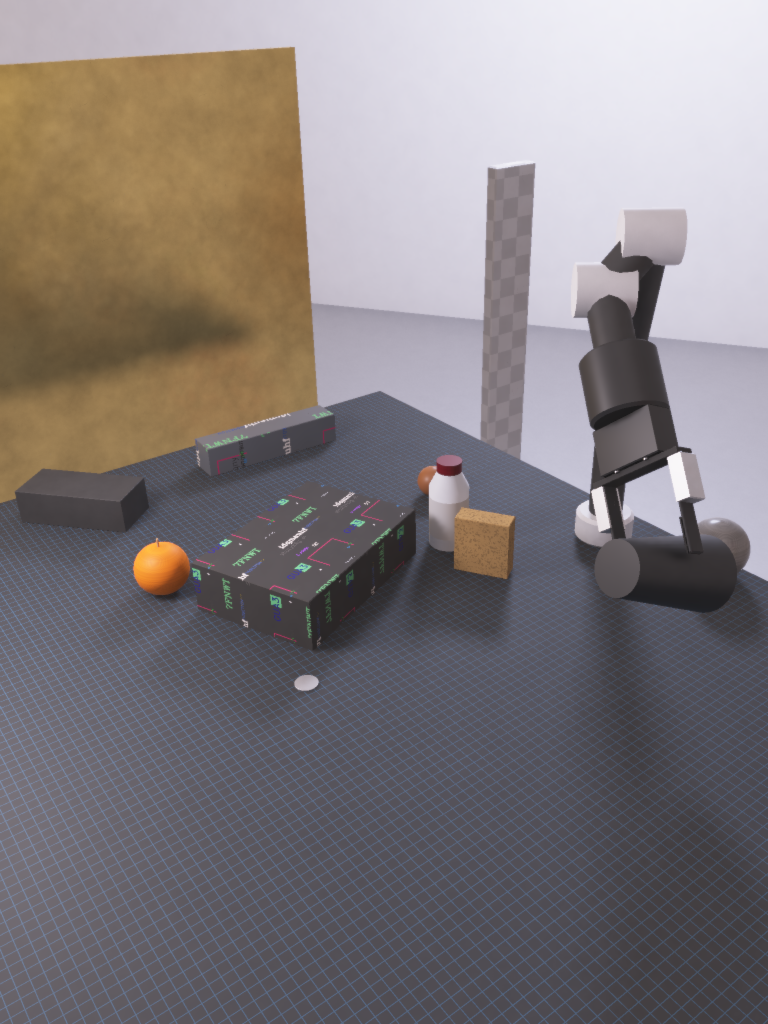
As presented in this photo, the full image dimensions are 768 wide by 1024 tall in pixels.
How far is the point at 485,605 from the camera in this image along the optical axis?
1.016 meters

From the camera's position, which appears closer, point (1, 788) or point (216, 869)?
point (216, 869)

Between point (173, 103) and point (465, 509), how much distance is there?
818mm

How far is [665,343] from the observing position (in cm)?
407.6

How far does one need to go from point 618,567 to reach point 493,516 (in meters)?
0.279

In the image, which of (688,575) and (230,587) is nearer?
(688,575)

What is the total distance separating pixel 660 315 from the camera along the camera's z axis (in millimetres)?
4101

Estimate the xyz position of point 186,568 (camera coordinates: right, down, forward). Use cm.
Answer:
(-22.0, 6.3, 103.7)

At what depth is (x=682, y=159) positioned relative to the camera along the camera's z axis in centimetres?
378.0

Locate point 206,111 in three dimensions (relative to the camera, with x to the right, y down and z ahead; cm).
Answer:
(-27.5, -62.1, 144.3)

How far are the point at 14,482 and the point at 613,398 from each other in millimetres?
1034

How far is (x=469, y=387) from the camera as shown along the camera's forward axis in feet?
12.084

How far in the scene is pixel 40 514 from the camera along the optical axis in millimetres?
1191

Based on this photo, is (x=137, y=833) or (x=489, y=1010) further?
(x=137, y=833)

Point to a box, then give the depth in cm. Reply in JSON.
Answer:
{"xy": [82, 500], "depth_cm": 116.5}

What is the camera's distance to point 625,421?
2.762 ft

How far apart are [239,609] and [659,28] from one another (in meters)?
3.496

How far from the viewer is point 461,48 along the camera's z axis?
12.829 feet
